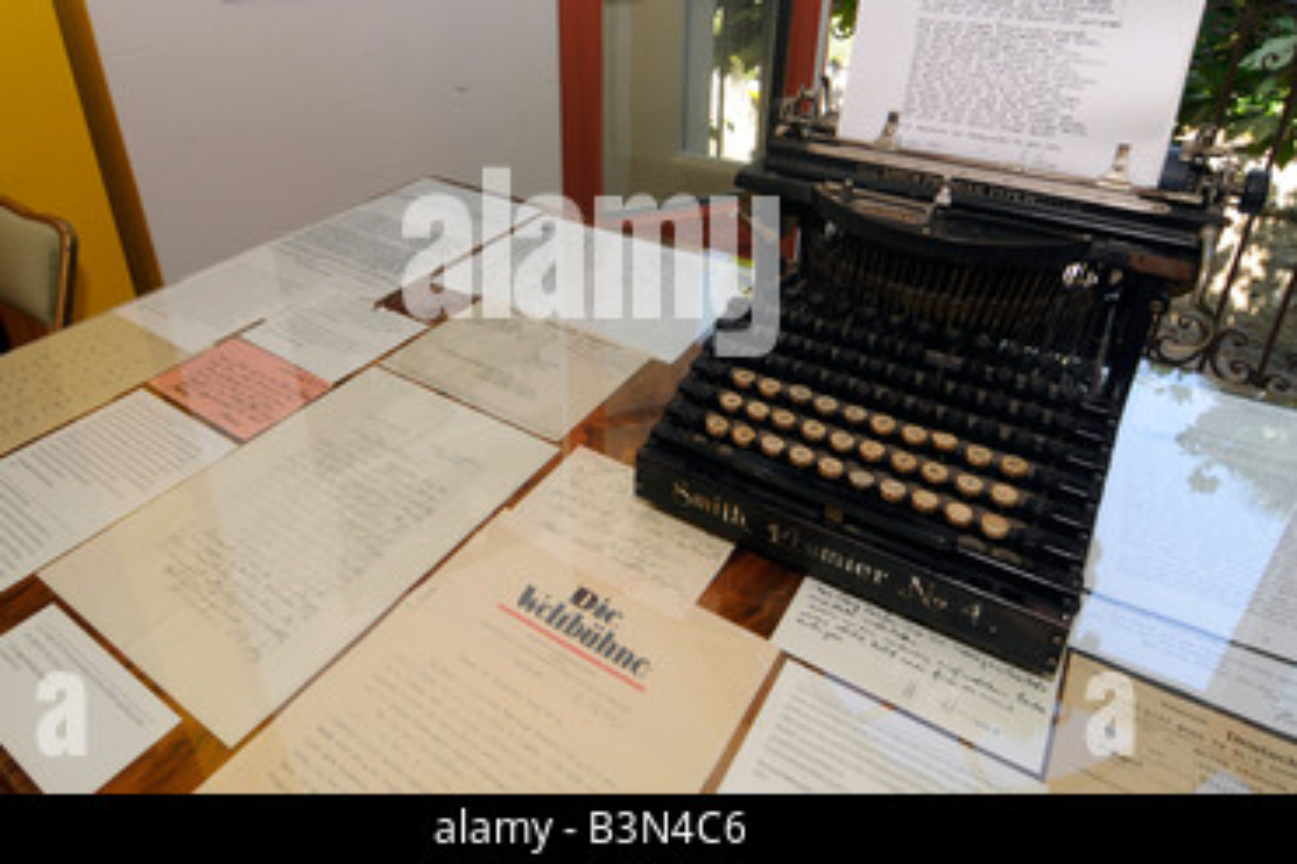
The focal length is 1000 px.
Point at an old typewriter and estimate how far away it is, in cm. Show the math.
Position in the image: (938, 376)
Opposite edges: (777, 557), (1197, 145)
Apparent size = √((1197 - 777)² + (557 - 145)²) = 588 px
True size ≈ 33.0 cm
Depth = focal length × true size / apparent size = 1000 × 33.0 / 588 = 56.1 cm
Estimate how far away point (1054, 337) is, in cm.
62.0
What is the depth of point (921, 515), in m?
0.506
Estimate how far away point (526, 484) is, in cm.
60.2
